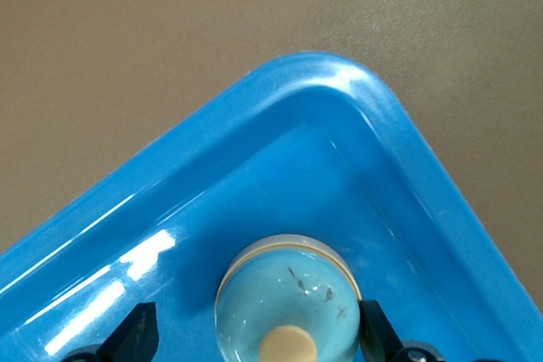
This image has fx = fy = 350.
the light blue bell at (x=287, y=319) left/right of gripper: right
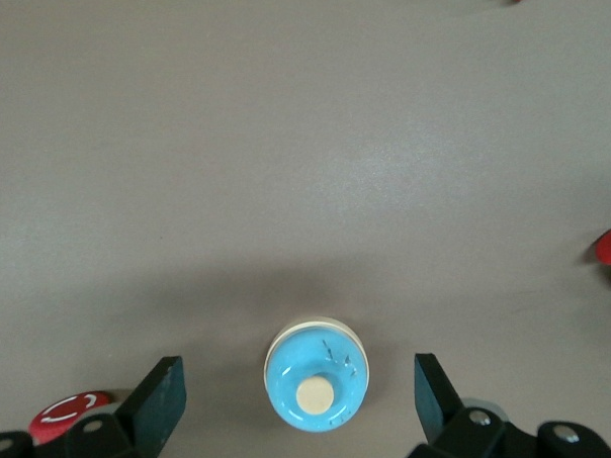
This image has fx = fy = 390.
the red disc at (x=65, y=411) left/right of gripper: left
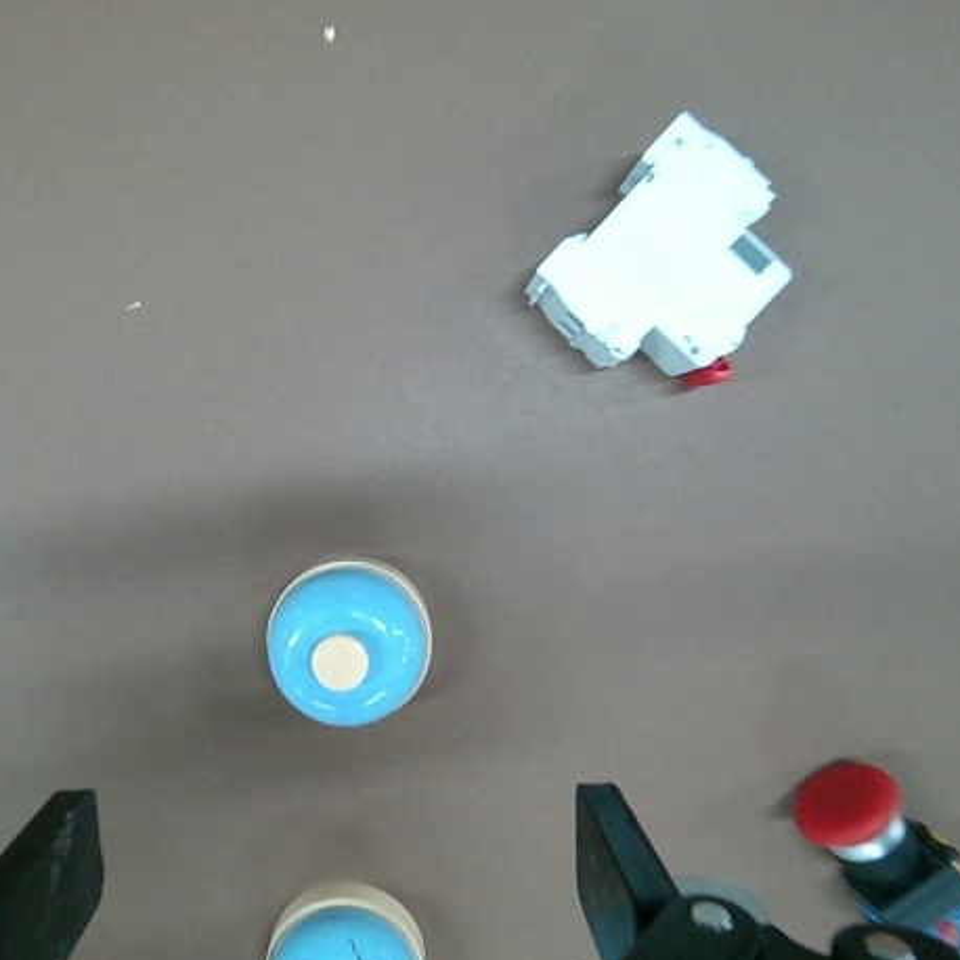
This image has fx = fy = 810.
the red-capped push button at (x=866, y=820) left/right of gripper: right
